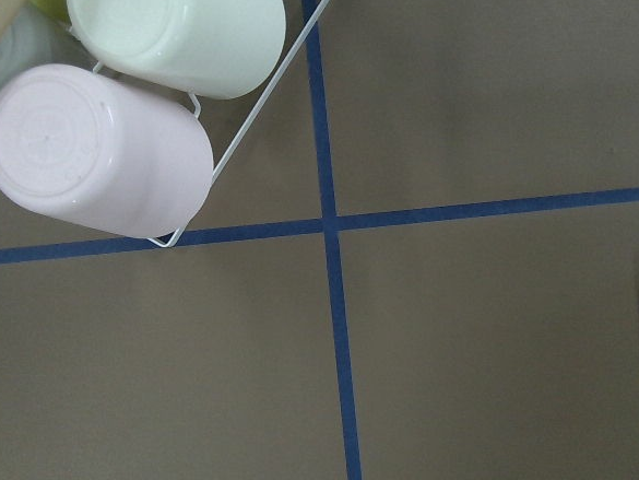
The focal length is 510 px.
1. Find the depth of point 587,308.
360 mm.
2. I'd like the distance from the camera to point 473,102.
That's 358 mm.
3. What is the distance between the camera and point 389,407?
It's 355 mm away.
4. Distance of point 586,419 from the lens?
Roughly 360 mm from the viewpoint.
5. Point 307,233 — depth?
353 mm, roughly.
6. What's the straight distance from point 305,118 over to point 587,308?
They're about 240 mm apart.
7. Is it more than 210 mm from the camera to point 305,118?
yep
